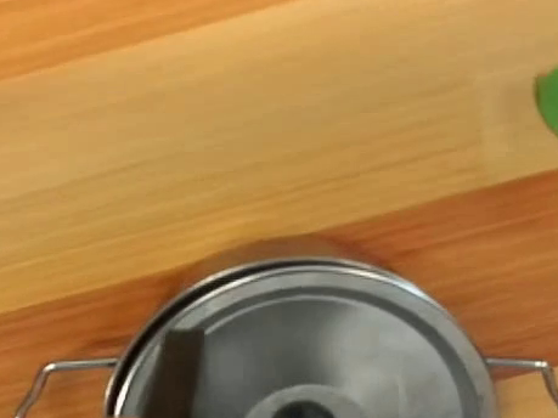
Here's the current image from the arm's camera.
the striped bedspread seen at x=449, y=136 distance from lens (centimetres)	not in the image
silver-grey lid pixel	x=385, y=357
depth of the surface at x=343, y=191 (centimetres)	23.9
the surface at x=41, y=338 to the surface at x=6, y=340 straight line (centimetres)	1.0
